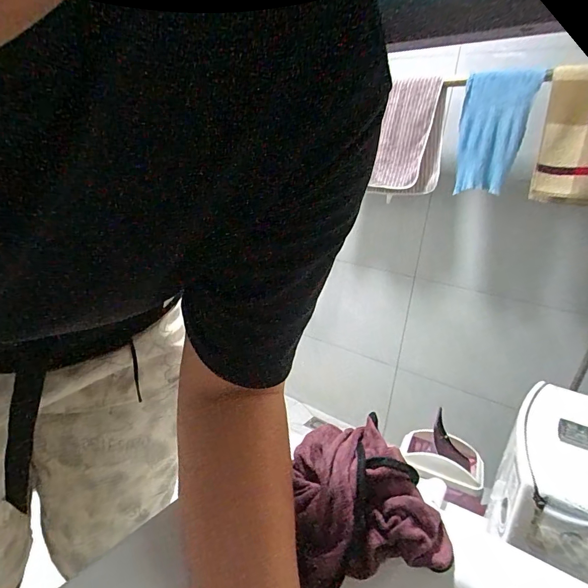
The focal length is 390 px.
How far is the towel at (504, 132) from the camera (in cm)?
118.0
